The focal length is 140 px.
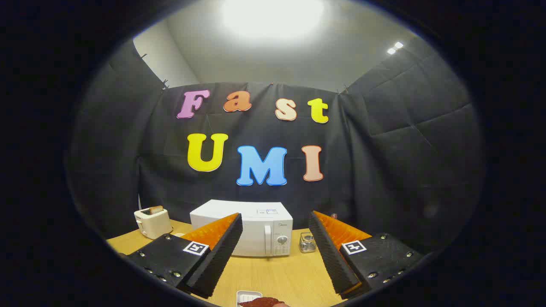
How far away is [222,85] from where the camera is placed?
1076 millimetres

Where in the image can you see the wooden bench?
(277,272)

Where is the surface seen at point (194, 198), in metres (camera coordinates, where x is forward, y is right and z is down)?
(0.798, -0.534, 0.342)

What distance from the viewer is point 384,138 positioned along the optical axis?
61.2cm

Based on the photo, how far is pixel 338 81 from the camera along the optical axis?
1.904 meters

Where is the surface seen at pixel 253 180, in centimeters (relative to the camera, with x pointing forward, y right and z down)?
(90.2, -13.1, 20.6)

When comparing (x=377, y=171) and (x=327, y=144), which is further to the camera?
(x=327, y=144)

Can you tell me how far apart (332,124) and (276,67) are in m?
1.619

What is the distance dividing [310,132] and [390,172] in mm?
665

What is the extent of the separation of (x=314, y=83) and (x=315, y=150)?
5.728ft

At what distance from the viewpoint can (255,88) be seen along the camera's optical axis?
110.6 cm

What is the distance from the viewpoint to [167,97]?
3.007 ft

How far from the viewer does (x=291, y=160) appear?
38.14 inches

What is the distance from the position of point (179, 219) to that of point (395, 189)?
1348mm

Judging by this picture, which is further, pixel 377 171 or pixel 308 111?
pixel 308 111

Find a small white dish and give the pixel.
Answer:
[247,295]

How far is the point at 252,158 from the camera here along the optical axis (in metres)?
0.935

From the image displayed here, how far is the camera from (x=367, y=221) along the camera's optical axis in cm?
59.2

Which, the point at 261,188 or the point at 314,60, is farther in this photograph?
the point at 314,60
